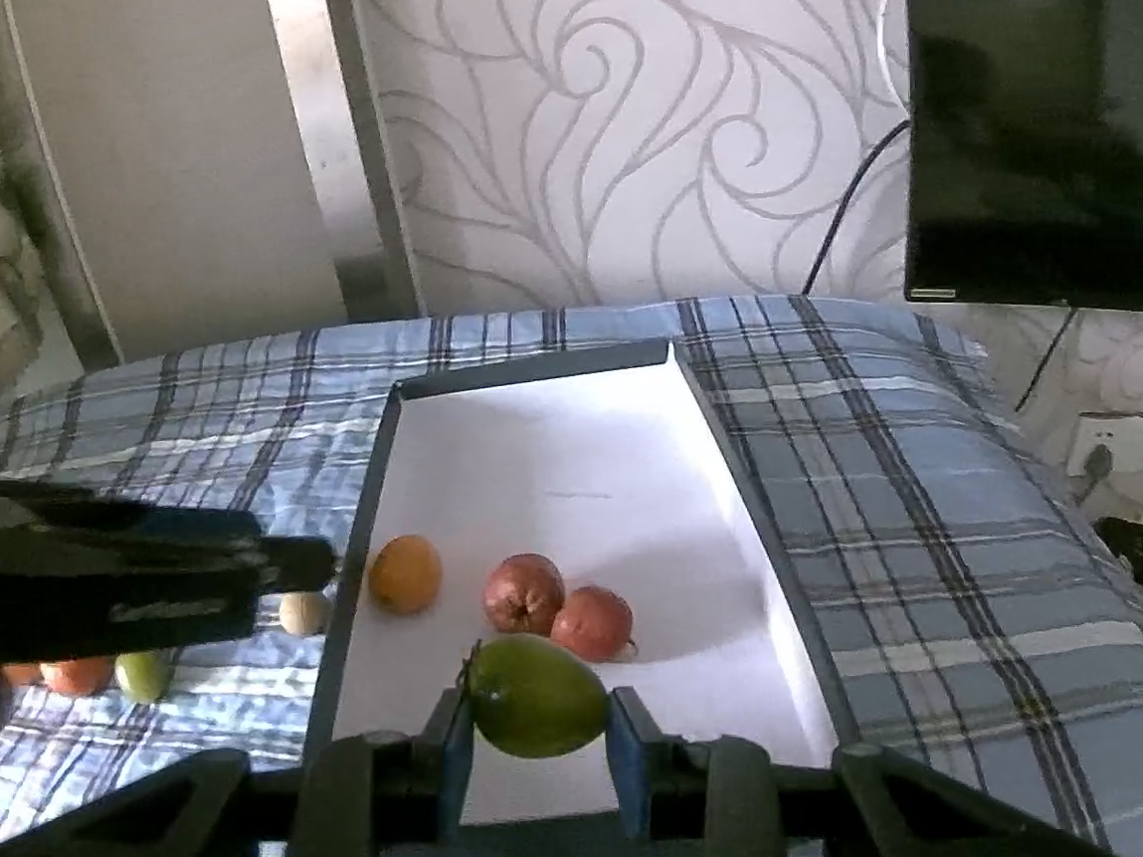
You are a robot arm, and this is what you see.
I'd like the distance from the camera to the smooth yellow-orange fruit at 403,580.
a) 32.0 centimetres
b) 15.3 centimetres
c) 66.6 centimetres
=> a
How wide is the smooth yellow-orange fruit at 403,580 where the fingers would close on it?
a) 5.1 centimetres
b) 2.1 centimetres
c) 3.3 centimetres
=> c
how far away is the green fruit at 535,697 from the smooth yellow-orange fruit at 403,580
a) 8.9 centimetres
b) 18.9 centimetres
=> b
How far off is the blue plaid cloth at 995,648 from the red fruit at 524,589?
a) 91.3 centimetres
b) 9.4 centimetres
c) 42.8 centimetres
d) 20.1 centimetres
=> d
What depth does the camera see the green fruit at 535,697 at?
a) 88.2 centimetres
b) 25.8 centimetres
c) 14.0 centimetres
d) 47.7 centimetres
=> c
